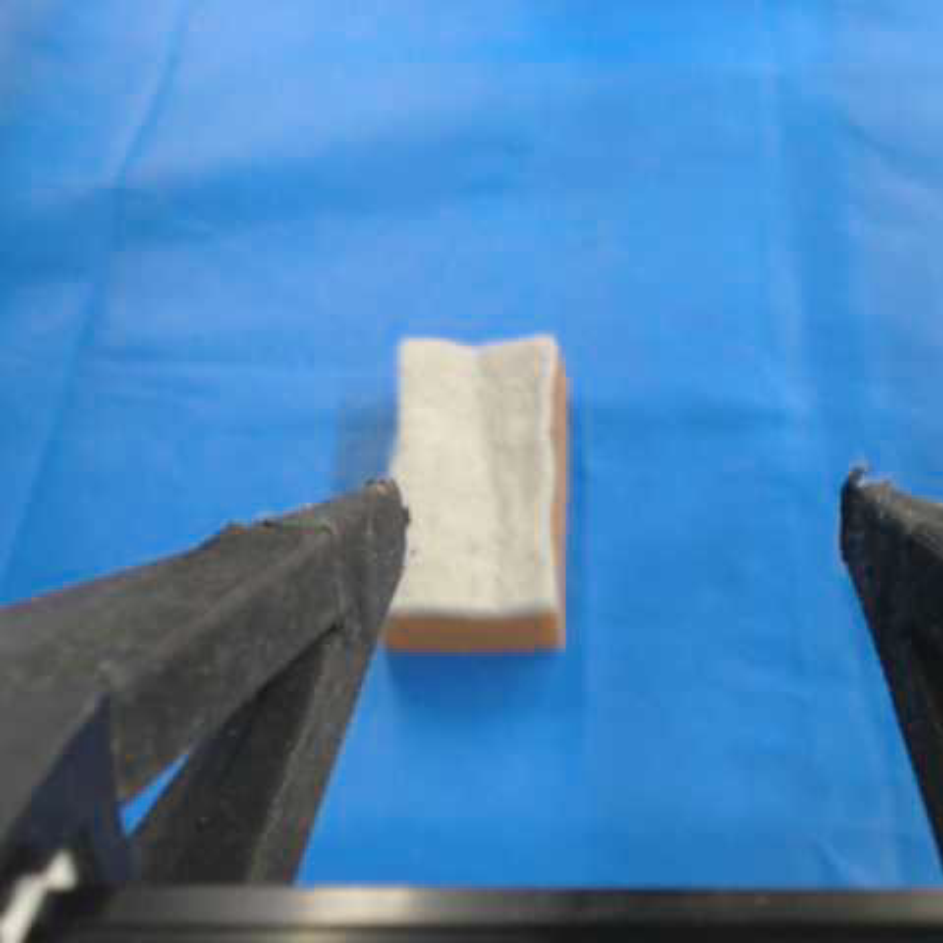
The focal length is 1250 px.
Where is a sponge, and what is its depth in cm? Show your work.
Pixel: (482, 411)
Edge pixels: (475, 652), (479, 347)
Apparent size = √((479 - 475)² + (652 - 347)²) = 305 px
Actual size ≈ 10.5 cm
Depth = focal length · actual size / apparent size = 1250 · 10.5 / 305 = 43.0 cm
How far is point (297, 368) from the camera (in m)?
0.458
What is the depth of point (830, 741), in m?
0.377
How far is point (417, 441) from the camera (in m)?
0.403
